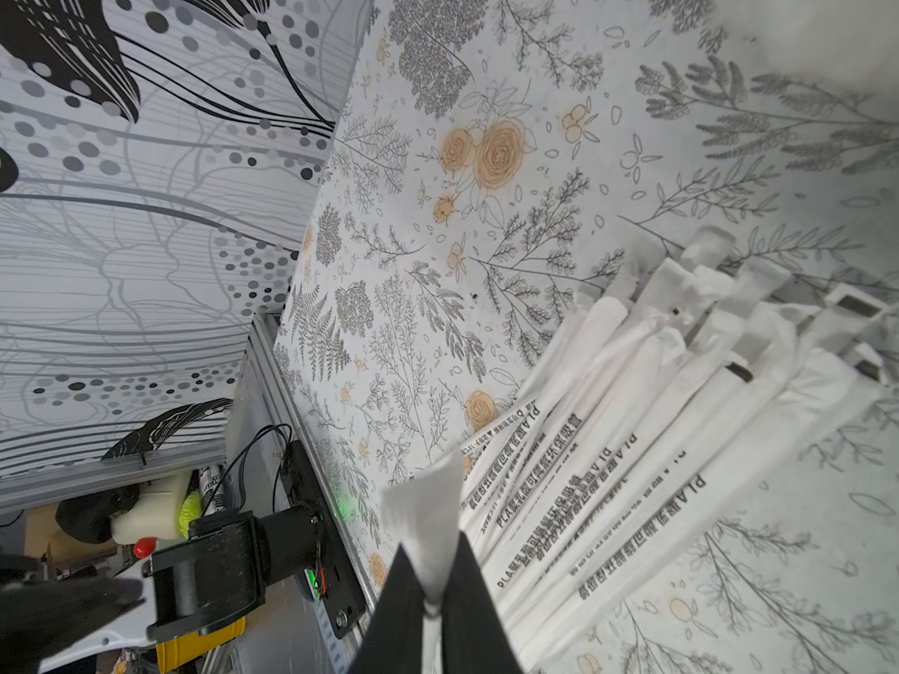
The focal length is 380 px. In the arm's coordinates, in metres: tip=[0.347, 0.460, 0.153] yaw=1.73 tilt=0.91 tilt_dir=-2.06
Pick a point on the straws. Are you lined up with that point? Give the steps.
Straws: pixel (627, 445)
Where the gripper would land if it went straight down: (622, 458)
Gap right in the picture: about 0.003 m
Gap up in the picture: about 0.007 m
Picture right, in the arm's axes = (cos(yaw), sin(yaw)) = (cos(1.73), sin(1.73)) = (-0.159, 0.987)
Picture up, in the arm's axes = (-sin(yaw), cos(yaw)) = (-0.987, -0.159)
Move = gap right * picture right + gap up * picture up = 0.003 * (-0.159, 0.987) + 0.007 * (-0.987, -0.159) = (-0.007, 0.002) m
New position = tip + move = (0.347, 0.460) + (-0.007, 0.002) = (0.340, 0.462) m
Length of the move = sqrt((-0.007)^2 + 0.002^2) = 0.007 m
Lined up (within 0.02 m)? 0.007 < 0.02, so yes
